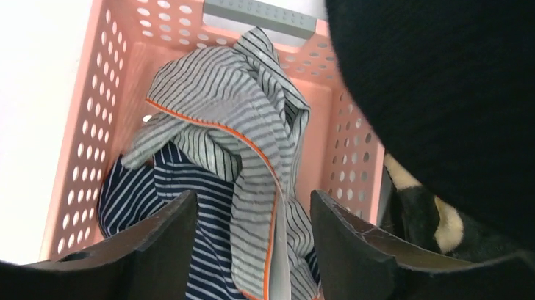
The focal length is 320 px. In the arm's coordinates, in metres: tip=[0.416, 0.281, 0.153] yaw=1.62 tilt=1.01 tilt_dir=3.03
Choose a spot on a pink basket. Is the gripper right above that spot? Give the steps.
Pink basket: at (146, 28)
Going straight down, the gripper lands at: (225, 195)
Offset right in the picture ≈ -0.062 m
Offset up in the picture ≈ 0.130 m
Picture right, in the arm's axes = (cos(yaw), sin(yaw)) = (cos(1.62), sin(1.62)) = (-0.049, 0.999)
Picture up, in the arm's axes = (-sin(yaw), cos(yaw)) = (-0.999, -0.049)
Move = offset right × picture right + offset up × picture up = -0.062 × (-0.049, 0.999) + 0.130 × (-0.999, -0.049) = (-0.127, -0.068) m
New position = tip + move = (0.416, 0.281) + (-0.127, -0.068) = (0.289, 0.213) m
Length of the move = √((-0.127)² + (-0.068)²) = 0.144 m
Lined up (within 0.02 m)? 0.144 ≥ 0.02, so no
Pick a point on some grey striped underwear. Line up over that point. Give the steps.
Grey striped underwear: at (233, 116)
Going straight down, the gripper lands at: (225, 195)
Offset right in the picture ≈ -0.003 m
Offset up in the picture ≈ 0.048 m
Picture right, in the arm's axes = (cos(yaw), sin(yaw)) = (cos(1.62), sin(1.62)) = (-0.049, 0.999)
Picture up, in the arm's axes = (-sin(yaw), cos(yaw)) = (-0.999, -0.049)
Move = offset right × picture right + offset up × picture up = -0.003 × (-0.049, 0.999) + 0.048 × (-0.999, -0.049) = (-0.048, -0.005) m
New position = tip + move = (0.416, 0.281) + (-0.048, -0.005) = (0.368, 0.276) m
Length of the move = √((-0.048)² + (-0.005)²) = 0.048 m
Already lined up (within 0.02 m)? 0.048 ≥ 0.02, so no
